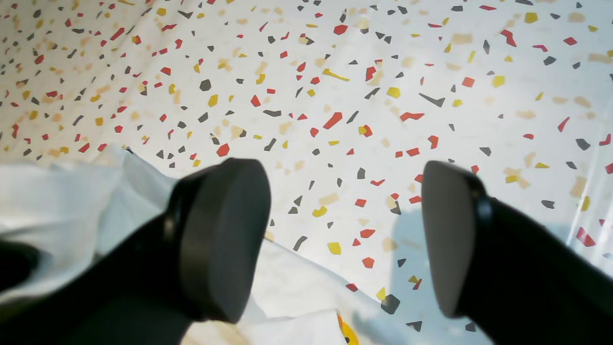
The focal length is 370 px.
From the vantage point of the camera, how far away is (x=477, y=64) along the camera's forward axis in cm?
31.8

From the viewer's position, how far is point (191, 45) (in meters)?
0.44

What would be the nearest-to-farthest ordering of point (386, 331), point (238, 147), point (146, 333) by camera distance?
1. point (146, 333)
2. point (386, 331)
3. point (238, 147)

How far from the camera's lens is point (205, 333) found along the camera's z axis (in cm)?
30.9

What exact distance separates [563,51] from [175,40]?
399 mm

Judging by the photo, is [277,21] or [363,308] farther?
[277,21]

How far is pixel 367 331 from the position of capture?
26.7 cm

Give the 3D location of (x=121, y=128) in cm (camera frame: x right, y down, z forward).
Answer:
(-20.5, -4.8, 43.1)

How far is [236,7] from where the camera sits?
433 millimetres

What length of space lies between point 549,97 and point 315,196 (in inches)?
8.31

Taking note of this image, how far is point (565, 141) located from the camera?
271 millimetres

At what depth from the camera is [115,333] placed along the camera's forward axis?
0.213ft

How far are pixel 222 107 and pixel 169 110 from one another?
0.06 m

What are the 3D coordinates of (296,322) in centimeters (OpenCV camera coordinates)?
(-0.7, 11.7, 27.9)

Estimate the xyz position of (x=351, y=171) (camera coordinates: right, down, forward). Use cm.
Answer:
(4.1, 0.0, 32.5)

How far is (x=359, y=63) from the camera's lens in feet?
1.18

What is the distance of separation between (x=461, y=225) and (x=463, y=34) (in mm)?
308

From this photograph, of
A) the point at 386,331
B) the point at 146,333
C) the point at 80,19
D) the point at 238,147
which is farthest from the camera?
the point at 80,19

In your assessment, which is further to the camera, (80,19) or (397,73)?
(80,19)

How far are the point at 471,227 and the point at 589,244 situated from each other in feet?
0.79

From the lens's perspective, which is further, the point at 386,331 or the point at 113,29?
the point at 113,29

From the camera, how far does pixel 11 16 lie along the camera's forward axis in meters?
0.59
